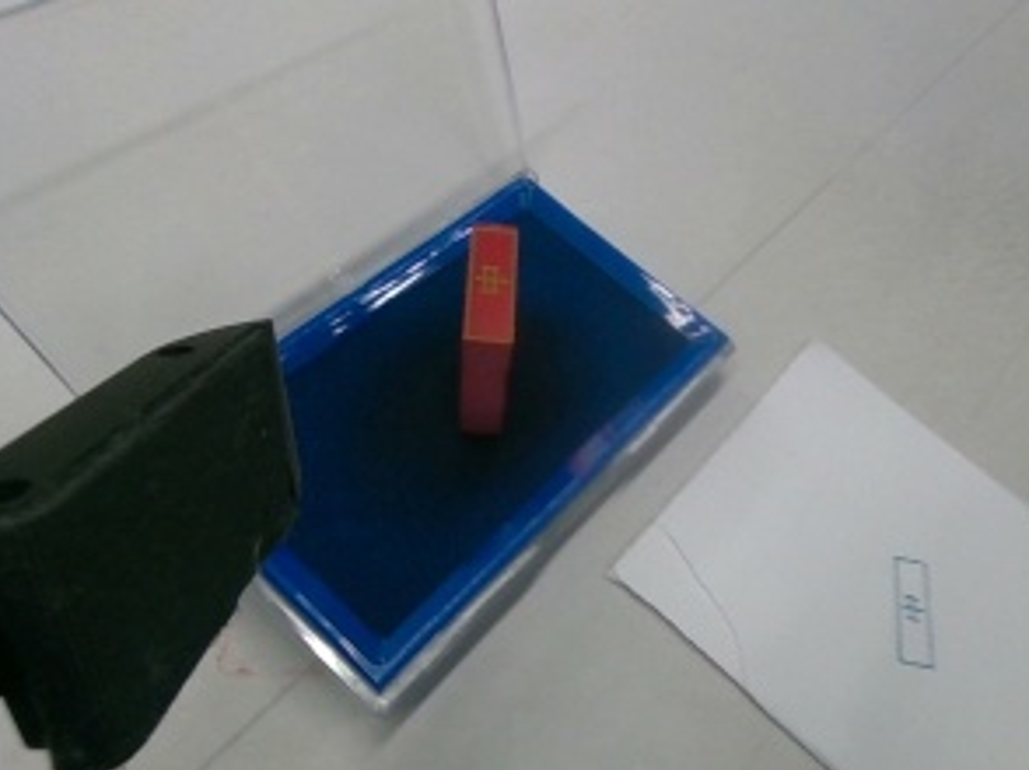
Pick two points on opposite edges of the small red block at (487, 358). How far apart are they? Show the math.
Real size: about 5.0 cm
Edge pixels: (483, 433), (495, 226)
Size in pixels = sqrt((495 - 483)^2 + (433 - 226)^2) = 207 px
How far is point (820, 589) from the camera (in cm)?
20.7
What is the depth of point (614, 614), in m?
0.19
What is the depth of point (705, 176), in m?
0.28
